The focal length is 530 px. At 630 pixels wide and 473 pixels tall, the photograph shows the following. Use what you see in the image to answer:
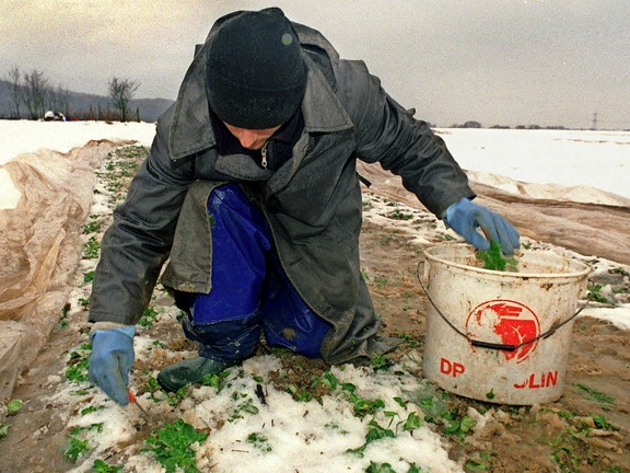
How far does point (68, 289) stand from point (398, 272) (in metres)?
2.18

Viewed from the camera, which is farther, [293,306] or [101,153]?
[101,153]

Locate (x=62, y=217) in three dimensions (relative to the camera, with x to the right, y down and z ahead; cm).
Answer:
(-188, -14, 394)

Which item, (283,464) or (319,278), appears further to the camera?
(319,278)

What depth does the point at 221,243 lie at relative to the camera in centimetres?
201

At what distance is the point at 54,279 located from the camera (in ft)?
9.89

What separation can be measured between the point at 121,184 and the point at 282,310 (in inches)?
245

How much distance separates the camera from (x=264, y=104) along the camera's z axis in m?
1.61

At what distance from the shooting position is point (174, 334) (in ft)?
8.79

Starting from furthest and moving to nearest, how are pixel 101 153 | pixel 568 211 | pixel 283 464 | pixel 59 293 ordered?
1. pixel 101 153
2. pixel 568 211
3. pixel 59 293
4. pixel 283 464

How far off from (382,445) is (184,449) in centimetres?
65

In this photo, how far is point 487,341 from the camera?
74.4 inches

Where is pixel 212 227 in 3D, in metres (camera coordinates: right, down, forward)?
(-0.38, -0.03, 1.99)

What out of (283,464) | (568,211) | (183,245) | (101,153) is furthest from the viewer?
(101,153)

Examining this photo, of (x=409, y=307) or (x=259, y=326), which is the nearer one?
(x=259, y=326)

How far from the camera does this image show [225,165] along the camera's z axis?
1.86 m

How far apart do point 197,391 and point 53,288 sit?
1343 millimetres

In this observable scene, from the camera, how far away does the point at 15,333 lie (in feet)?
7.34

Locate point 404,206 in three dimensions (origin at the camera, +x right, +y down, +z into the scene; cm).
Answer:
(115, -39, 682)

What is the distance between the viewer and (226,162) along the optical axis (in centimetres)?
186

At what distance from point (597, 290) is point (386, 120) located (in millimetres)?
2101

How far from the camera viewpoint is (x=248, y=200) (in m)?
2.08

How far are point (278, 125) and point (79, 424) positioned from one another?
4.12 ft
